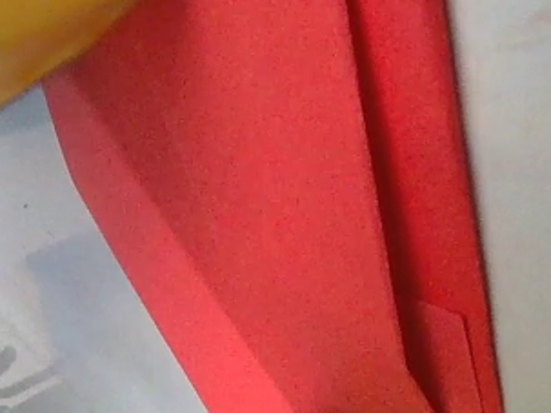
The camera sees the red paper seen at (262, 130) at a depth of 78 millimetres.
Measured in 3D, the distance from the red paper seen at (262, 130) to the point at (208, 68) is 11 millimetres.
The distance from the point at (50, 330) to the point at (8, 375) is 102 millimetres.
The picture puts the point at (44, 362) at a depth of 224 millimetres.
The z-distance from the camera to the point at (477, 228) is 61 millimetres.
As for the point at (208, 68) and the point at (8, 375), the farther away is the point at (8, 375).
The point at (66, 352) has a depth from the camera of 198 millimetres.
